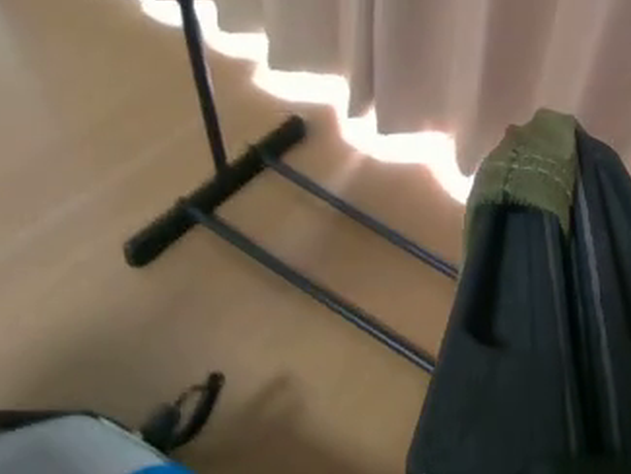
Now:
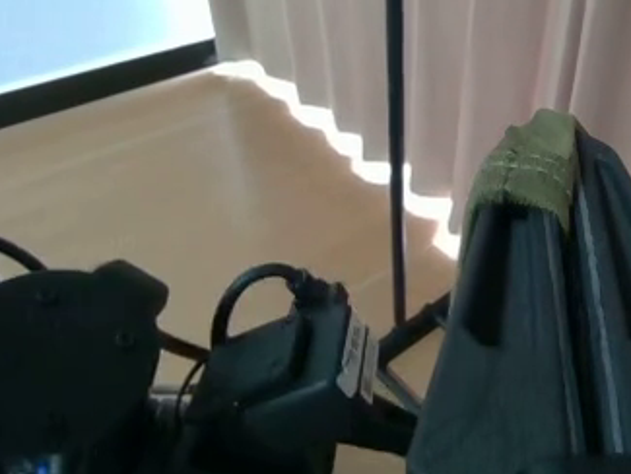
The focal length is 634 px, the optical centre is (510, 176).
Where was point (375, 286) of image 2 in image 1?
[189, 137]
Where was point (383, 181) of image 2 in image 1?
[179, 20]
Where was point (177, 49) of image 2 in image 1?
out of view
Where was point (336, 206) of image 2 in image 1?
[129, 54]
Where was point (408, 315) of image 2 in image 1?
[230, 159]
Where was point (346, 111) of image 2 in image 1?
out of view
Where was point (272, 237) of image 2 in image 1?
[52, 94]
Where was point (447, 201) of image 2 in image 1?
[261, 36]
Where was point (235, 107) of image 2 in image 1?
out of view
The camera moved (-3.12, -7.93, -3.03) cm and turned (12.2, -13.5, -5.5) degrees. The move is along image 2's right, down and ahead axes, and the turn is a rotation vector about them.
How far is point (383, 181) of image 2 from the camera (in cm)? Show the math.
Same point in image 1: (179, 20)
Lens distortion: small
Without the rotation = (179, 20) rotated by (-12.2, 13.5, 5.5) degrees = (366, 145)
Disparity in y = 145 - 181 = -36 px
Pixels from centre = 145 - 176 = -31 px
Depth = (focal length · move down - pixels from centre · move ahead) / disparity = (634 · (-7.93) - (-31) · (-3.03)) / (-36) = (-5027.62 - 93.93) / (-36) = -5121.55 / (-36) = 142.3 cm
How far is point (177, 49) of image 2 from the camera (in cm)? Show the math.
Same point in image 1: out of view, so can't triangulate
Depth ≈ 184.4 cm
